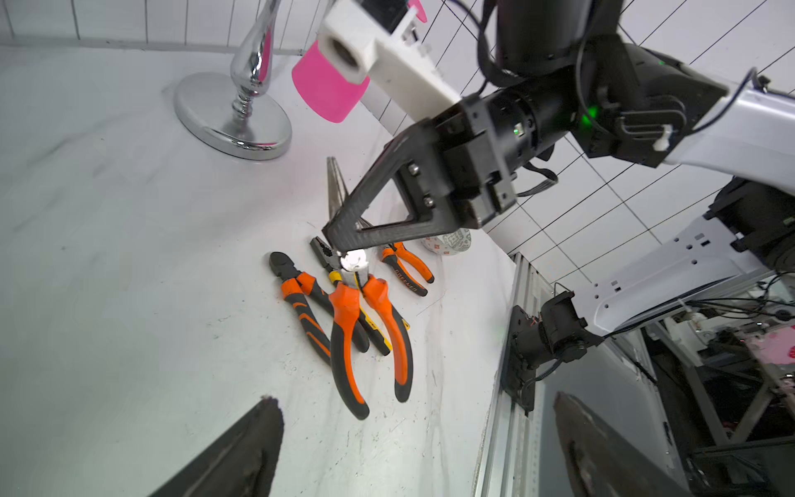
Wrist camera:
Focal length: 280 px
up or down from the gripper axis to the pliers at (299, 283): down
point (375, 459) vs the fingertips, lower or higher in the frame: lower
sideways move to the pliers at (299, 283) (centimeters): left 13.3
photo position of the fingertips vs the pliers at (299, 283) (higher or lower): lower
